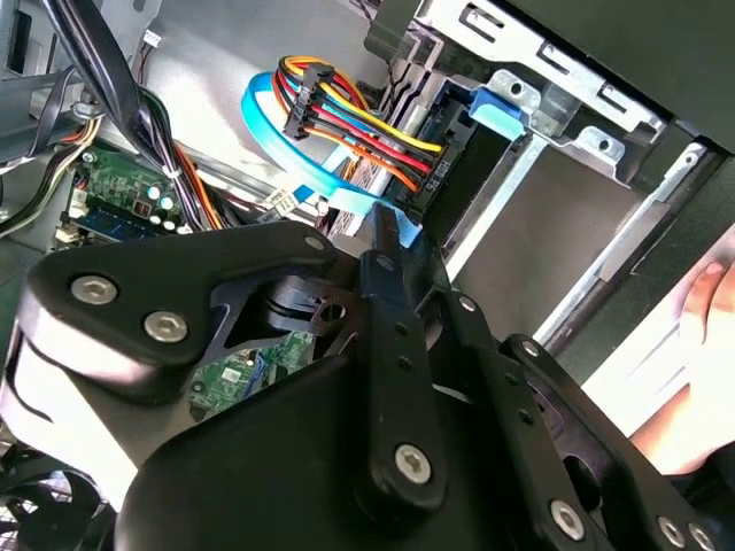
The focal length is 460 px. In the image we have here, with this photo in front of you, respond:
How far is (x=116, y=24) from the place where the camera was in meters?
0.209

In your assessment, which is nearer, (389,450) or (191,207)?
(389,450)

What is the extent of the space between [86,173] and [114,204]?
0.024m

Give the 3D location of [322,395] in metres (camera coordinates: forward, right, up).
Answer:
(0.079, -0.008, -0.021)

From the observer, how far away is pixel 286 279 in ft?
0.338

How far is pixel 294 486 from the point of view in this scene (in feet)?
0.205

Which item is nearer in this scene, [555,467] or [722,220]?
[555,467]

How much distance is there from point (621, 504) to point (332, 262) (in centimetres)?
7.7

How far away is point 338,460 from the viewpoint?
0.069 metres

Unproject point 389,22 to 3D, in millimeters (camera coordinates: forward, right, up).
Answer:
(118, 6, 66)

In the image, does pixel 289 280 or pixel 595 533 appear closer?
pixel 595 533

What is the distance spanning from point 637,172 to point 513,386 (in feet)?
0.310

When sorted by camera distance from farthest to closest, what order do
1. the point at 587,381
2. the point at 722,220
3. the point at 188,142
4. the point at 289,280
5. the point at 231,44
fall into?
the point at 188,142
the point at 231,44
the point at 587,381
the point at 722,220
the point at 289,280

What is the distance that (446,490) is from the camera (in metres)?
0.064

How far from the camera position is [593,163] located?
16.2 cm

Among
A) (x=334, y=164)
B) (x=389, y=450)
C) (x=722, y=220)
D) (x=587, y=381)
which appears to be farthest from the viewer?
(x=334, y=164)

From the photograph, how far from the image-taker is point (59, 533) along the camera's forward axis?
0.291m

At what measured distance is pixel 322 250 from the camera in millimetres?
109

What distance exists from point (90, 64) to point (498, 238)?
0.220m

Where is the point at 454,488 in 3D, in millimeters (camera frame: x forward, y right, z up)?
(72, 14, -34)

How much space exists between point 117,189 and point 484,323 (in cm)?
26.5

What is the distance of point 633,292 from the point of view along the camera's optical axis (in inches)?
6.08

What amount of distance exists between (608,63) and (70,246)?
0.316 m
